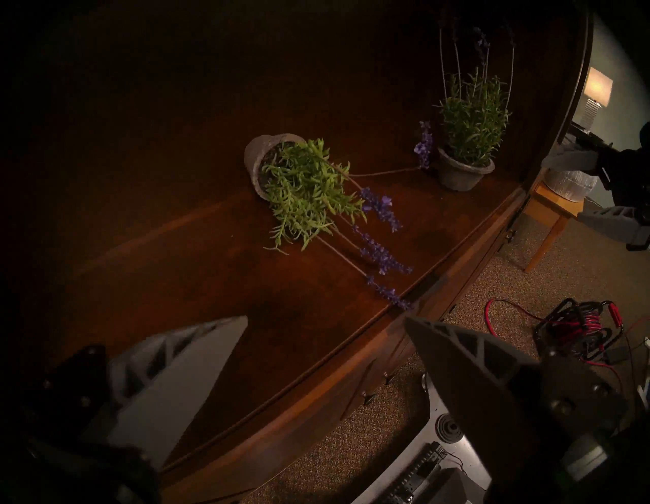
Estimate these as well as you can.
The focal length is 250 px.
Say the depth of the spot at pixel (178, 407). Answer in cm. 6.7 centimetres
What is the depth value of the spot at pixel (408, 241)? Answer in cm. 32.6 centimetres
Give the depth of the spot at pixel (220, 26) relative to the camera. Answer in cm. 22.8 centimetres
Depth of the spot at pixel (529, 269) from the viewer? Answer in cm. 126.7 centimetres
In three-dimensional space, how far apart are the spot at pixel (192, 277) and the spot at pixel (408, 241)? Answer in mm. 273 millimetres
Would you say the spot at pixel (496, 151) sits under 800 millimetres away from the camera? Yes
